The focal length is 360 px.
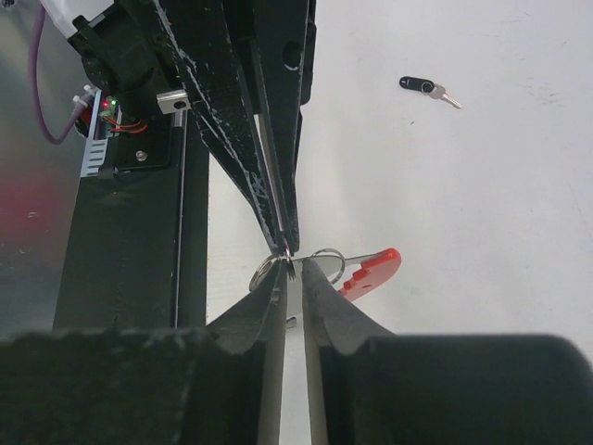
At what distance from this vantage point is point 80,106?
1.645ft

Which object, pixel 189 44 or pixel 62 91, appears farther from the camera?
pixel 62 91

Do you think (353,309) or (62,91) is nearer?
(353,309)

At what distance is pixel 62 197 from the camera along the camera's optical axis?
0.448 m

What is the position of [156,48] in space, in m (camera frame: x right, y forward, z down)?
(-0.154, 0.391, -0.195)

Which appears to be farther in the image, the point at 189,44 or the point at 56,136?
the point at 56,136

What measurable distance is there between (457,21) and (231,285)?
522 mm

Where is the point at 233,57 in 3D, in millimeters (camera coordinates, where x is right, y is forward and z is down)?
(-22, 124, -59)

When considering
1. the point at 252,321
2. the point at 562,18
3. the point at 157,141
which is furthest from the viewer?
the point at 562,18

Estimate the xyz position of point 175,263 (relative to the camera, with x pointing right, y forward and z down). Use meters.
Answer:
(-0.140, 0.413, 0.042)

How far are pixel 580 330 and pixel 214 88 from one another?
439 mm

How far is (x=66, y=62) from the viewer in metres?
0.540

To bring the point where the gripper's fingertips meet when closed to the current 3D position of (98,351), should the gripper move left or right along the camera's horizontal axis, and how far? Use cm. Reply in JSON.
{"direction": "left", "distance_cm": 1.7}

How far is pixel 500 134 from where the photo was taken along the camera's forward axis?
1.548 ft

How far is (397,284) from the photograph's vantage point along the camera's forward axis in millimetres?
398

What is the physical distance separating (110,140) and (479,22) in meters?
0.570

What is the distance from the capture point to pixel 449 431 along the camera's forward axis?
0.029 meters

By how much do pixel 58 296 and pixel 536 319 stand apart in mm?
518

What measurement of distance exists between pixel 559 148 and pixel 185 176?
1.581 feet

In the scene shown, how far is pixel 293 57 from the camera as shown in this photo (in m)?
0.131

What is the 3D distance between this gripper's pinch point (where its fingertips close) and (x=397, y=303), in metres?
0.273

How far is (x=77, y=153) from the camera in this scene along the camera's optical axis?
0.475m

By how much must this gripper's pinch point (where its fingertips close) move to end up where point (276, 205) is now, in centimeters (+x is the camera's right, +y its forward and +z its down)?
(-0.7, 0.1, -2.7)

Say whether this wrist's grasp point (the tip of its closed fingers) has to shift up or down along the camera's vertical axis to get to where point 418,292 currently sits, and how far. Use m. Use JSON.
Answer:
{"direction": "down", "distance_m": 0.054}

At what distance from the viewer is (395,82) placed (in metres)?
0.510

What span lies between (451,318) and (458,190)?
0.157m

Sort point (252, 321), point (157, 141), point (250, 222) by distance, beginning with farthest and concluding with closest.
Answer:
point (157, 141) → point (250, 222) → point (252, 321)
